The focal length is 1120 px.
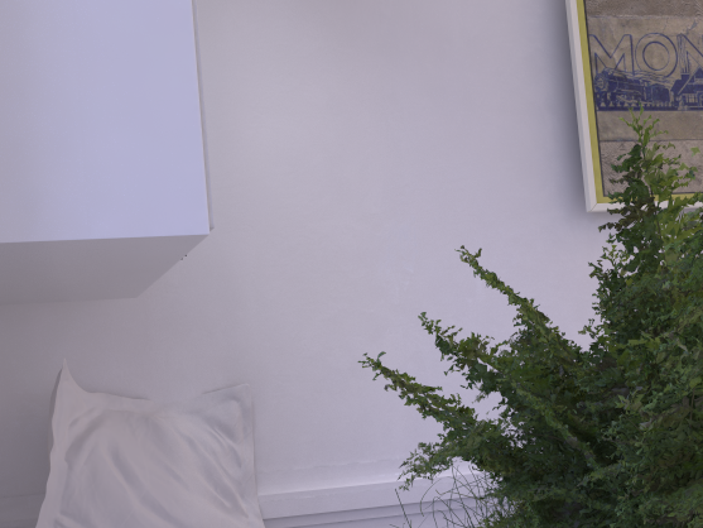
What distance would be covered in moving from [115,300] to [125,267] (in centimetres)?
63

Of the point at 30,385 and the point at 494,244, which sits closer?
the point at 30,385

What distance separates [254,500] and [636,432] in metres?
1.94

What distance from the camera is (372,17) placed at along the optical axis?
2.81 m

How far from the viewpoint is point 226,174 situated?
2635 millimetres

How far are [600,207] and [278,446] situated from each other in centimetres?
101

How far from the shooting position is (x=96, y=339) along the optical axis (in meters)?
2.49

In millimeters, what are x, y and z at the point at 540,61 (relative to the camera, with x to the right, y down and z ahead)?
(481, -516, 2942)

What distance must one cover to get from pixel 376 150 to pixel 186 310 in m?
0.62

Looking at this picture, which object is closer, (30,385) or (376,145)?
(30,385)

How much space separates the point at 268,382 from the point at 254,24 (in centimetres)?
86

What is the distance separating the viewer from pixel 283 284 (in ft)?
8.66

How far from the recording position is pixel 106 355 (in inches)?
98.0

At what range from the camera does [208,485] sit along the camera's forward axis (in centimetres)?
242

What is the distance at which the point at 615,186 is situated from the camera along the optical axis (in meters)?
2.89

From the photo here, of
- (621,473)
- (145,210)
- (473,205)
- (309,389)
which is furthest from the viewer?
(473,205)

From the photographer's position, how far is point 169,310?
8.36 ft

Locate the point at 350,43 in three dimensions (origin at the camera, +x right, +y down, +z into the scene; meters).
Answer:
(-0.01, -0.54, 2.78)

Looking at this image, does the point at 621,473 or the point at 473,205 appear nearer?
the point at 621,473

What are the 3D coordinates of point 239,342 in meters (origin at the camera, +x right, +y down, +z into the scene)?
(-0.26, 0.18, 2.59)

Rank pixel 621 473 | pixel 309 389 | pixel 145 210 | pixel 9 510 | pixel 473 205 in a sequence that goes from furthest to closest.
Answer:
pixel 473 205 > pixel 309 389 > pixel 9 510 > pixel 145 210 > pixel 621 473

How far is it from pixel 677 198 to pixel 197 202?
1.02m

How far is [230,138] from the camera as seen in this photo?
2.65 metres
